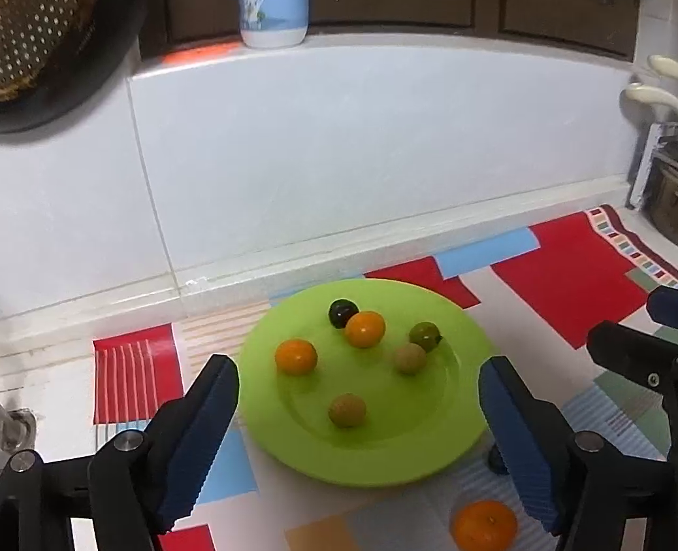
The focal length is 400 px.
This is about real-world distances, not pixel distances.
Find the distance between point (531, 141) and point (388, 85). A rough figure will do. Tell me briefly.
Close to 0.22 m.
how about point (531, 141), is it farther than 0.2 m from the camera
yes
From where the camera sits, does point (388, 85) lie nearer than point (302, 269)?
yes
From the camera, how far is point (383, 182)? A rough figure will do. Tell me briefly.
It's 0.39 m away.
what depth is point (130, 368) at
A rough figure will do. Tell me briefly.
Roughly 0.33 m from the viewpoint.
